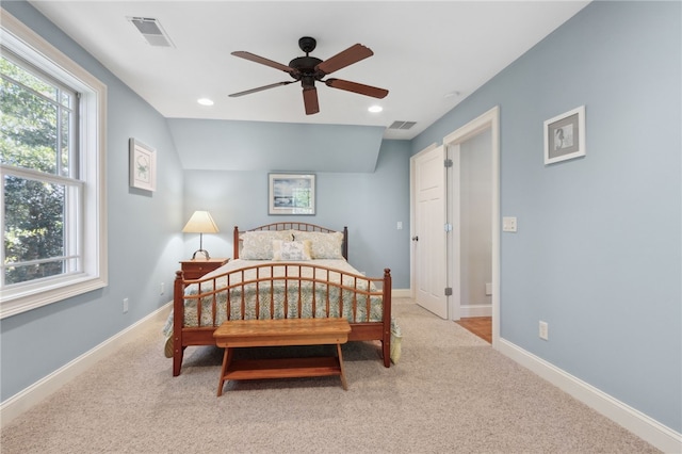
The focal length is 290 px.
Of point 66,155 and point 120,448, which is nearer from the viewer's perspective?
point 120,448

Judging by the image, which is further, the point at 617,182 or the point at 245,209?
the point at 245,209

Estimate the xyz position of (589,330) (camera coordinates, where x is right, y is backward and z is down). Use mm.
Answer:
(1585, -1840, 662)

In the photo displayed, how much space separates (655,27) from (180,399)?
136 inches

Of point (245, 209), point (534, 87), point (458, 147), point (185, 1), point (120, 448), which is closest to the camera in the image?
point (120, 448)

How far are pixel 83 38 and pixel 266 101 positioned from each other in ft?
4.92

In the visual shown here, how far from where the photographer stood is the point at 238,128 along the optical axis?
12.7 feet

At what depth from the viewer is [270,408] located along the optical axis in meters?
1.79

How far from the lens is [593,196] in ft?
5.94

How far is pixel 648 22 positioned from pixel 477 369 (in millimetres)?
2403

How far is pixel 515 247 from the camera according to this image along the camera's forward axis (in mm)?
2455

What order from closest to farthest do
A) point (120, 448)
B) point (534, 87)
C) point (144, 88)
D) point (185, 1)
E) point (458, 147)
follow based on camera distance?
point (120, 448) → point (185, 1) → point (534, 87) → point (144, 88) → point (458, 147)

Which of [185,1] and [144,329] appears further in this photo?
[144,329]

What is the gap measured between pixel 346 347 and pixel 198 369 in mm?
1250

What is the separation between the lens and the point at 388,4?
5.87 ft

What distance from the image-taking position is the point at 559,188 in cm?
204

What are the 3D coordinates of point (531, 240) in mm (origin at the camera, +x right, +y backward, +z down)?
(1508, -2291, 106)

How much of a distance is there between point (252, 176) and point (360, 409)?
360cm

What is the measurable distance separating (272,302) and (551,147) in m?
2.36

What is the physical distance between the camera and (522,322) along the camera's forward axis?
7.82ft

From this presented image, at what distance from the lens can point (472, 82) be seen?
2795 millimetres

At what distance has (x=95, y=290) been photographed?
2.41m

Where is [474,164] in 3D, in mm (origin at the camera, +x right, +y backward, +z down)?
(1748, -3775, -815)
